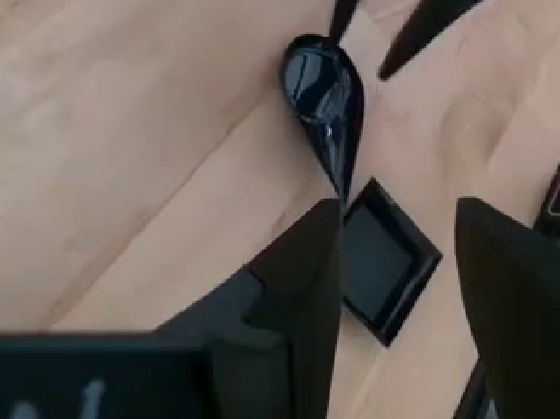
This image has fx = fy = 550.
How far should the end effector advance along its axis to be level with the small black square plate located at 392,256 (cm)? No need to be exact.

Approximately 16 centimeters.

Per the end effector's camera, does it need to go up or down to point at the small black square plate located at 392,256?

Down.

